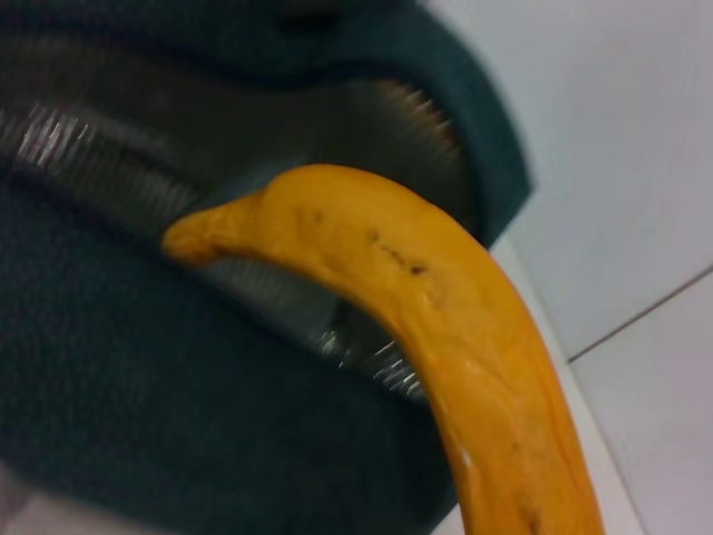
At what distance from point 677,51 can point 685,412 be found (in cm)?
22.7

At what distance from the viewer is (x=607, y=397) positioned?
46.9 cm

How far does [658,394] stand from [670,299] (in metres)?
0.06

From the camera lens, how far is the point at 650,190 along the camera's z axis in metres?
0.45

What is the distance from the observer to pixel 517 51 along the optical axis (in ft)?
1.77

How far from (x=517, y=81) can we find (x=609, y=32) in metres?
0.09

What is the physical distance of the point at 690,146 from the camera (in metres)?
0.42

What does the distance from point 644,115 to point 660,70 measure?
0.03m

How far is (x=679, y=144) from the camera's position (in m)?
0.43

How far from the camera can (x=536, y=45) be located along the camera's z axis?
0.52m

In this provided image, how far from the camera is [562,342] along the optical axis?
494mm

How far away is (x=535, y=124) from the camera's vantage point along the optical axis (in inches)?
20.61

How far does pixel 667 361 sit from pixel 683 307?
0.120 ft

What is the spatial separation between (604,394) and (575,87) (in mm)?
220

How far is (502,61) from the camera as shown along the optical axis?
1.812 feet

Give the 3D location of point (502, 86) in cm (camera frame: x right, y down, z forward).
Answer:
(11.3, -14.9, 55.2)

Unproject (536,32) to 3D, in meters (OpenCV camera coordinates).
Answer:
(0.133, -0.183, 0.525)

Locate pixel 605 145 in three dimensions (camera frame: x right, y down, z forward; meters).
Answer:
(0.168, -0.086, 0.472)
